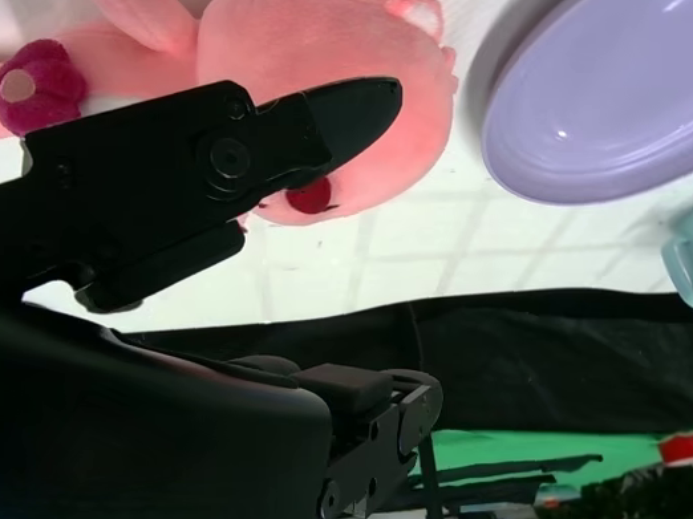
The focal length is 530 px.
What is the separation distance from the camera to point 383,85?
0.354ft

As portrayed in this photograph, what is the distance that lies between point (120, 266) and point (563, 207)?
1.405 ft

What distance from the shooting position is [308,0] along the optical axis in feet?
0.621

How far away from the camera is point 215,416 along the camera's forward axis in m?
0.068

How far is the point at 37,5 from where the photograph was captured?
0.802ft

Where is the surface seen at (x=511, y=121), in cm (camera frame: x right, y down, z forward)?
(10.2, -8.5, 32.6)

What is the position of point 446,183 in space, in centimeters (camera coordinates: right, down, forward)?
(7.5, -5.7, 39.6)

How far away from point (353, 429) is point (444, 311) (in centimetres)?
85.4

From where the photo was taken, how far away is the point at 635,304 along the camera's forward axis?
0.976 m

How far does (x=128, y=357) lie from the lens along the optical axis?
62 mm

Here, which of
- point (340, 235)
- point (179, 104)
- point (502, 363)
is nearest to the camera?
point (179, 104)

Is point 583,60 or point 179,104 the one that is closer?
point 179,104

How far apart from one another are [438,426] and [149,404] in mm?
837

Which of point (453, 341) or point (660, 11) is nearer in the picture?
point (660, 11)

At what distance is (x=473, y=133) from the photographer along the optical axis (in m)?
0.352

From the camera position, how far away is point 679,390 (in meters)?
0.930

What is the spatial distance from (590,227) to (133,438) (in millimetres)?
482

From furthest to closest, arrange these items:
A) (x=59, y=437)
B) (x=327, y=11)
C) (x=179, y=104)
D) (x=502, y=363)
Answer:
(x=502, y=363) > (x=327, y=11) > (x=179, y=104) > (x=59, y=437)

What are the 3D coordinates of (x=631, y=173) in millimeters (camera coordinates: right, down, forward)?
(213, -64, 390)

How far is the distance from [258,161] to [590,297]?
3.279 ft

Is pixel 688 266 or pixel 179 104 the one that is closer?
pixel 179 104

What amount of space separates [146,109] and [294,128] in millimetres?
25

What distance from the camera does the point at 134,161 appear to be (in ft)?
0.246
